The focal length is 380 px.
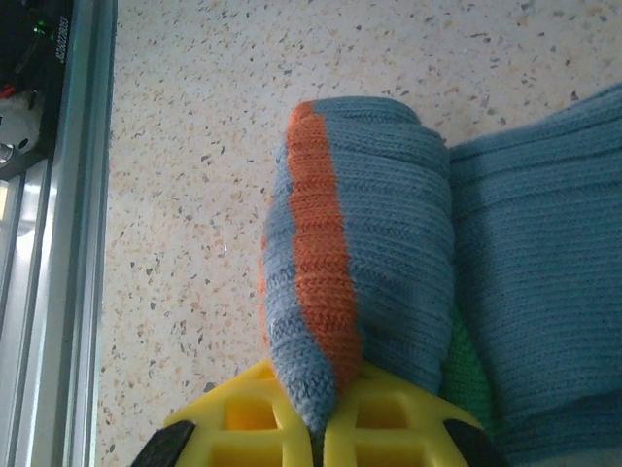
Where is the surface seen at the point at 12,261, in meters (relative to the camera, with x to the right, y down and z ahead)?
(-0.186, 0.015, 0.233)

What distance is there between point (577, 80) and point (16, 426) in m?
0.28

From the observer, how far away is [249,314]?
0.14 meters

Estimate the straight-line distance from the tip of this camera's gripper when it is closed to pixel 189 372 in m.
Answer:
0.08

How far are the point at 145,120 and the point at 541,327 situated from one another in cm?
20.9

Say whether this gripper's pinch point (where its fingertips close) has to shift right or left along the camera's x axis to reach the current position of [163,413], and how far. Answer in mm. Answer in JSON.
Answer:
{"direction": "left", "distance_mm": 59}

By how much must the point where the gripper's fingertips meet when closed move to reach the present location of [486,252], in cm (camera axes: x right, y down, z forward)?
(4.2, -3.1, 0.1)

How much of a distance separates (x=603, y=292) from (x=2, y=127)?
0.36 meters

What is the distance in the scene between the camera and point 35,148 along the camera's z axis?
24.6 centimetres

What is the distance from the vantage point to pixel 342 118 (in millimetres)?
94

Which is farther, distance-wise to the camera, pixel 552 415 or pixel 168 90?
pixel 168 90

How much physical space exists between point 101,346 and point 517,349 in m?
0.17

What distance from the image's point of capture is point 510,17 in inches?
5.04

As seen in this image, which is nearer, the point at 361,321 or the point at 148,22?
the point at 361,321

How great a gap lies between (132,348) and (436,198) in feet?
0.47

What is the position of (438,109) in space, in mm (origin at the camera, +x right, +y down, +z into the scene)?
(44, -44, 131)

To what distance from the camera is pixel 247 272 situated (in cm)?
14.8

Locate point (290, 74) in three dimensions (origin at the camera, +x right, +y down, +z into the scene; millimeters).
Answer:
(-10, -72, 168)

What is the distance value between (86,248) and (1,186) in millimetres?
119

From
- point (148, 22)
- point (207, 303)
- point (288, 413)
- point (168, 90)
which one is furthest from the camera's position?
point (148, 22)

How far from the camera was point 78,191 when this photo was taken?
0.778 ft

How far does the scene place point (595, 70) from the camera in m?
0.11

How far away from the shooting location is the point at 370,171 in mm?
86

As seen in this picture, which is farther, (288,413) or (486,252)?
(486,252)

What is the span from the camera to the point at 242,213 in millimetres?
158

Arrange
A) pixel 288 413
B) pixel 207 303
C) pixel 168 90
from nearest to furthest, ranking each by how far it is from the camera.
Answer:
1. pixel 288 413
2. pixel 207 303
3. pixel 168 90

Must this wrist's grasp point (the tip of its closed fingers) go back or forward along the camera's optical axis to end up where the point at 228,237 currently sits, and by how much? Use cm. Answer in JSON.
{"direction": "forward", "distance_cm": 6.4}
